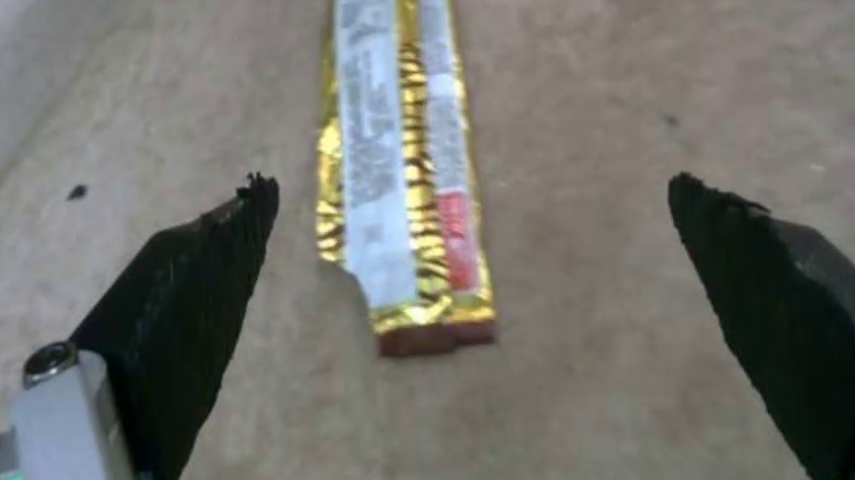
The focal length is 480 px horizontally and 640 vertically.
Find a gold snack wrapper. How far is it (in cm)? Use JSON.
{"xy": [402, 125], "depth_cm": 22.6}
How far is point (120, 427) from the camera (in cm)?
6.9
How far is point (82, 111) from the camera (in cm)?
31.4
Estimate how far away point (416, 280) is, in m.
0.208
